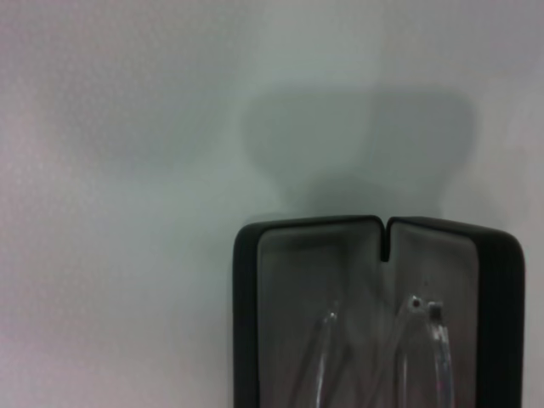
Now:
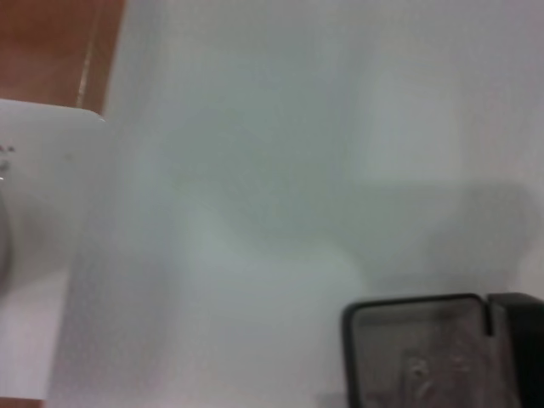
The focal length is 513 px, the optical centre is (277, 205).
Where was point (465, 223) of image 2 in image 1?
[348, 182]
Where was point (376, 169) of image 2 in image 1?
[258, 103]
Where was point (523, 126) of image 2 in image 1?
[433, 83]
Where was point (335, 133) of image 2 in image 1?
[216, 49]
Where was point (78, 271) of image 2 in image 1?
out of view
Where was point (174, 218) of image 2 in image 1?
out of view
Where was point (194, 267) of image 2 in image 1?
[2, 188]
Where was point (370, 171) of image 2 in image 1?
[251, 104]
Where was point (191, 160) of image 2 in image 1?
[15, 47]
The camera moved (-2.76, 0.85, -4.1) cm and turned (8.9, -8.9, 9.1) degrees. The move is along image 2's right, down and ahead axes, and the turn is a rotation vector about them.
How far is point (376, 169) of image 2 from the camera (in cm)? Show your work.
In image 1: (258, 103)
Lens distortion: small
Without the rotation = (258, 103) rotated by (-8.9, 8.9, -9.1) degrees = (328, 181)
Disparity in x = 328 − 376 = -48 px
Pixels from centre = 328 − 277 = 51 px
Depth = (focal length × move right − pixels from centre × move ahead) / disparity = (513 × (-2.76) − 51 × (-4.1)) / (-48) = (-1415.88 − (-209.1)) / (-48) = -1206.78 / (-48) = 25.1 cm
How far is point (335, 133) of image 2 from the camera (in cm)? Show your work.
In image 1: (216, 49)
Lens distortion: small
Without the rotation = (216, 49) rotated by (-8.9, 8.9, -9.1) degrees = (280, 138)
Disparity in x = 280 − 335 = -55 px
Pixels from centre = 280 − 277 = 3 px
Depth = (focal length × move right − pixels from centre × move ahead) / disparity = (513 × (-2.76) − 3 × (-4.1)) / (-55) = (-1415.88 − (-12.3)) / (-55) = -1403.58 / (-55) = 25.5 cm
